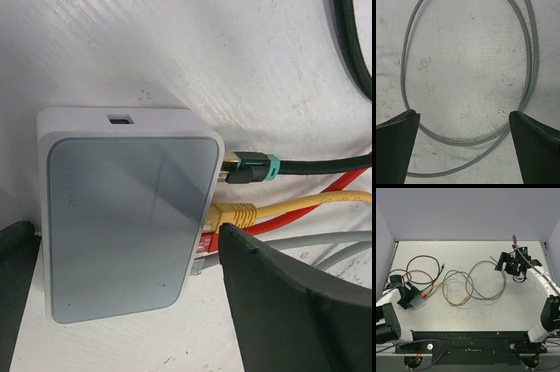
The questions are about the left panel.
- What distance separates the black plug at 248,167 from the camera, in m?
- 0.153 meters
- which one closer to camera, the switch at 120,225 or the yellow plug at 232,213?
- the switch
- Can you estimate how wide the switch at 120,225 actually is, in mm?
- 66 millimeters
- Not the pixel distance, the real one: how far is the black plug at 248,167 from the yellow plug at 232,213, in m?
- 0.024 meters
